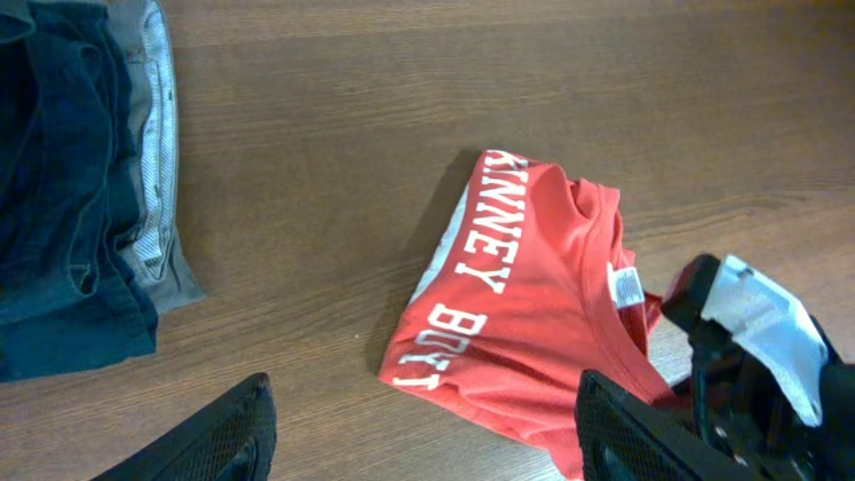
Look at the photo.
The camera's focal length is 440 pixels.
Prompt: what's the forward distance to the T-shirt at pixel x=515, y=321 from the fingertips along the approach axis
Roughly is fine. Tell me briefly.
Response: 8 inches forward.

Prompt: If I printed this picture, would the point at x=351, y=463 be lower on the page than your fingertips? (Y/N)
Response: Y.

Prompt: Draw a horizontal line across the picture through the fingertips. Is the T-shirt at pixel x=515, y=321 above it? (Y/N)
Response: Y.

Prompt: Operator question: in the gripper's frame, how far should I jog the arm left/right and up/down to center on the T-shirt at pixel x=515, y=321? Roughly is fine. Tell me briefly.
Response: Go 3 inches right and 6 inches down.

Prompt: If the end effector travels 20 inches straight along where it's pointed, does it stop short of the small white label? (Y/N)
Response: N

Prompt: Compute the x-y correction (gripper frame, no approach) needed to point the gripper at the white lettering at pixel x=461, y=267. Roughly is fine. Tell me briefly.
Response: The gripper should go 1 inch right and 4 inches down.

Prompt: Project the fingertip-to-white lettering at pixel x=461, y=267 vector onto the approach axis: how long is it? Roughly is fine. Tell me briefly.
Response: 9 inches.

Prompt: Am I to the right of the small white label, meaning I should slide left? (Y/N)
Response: N

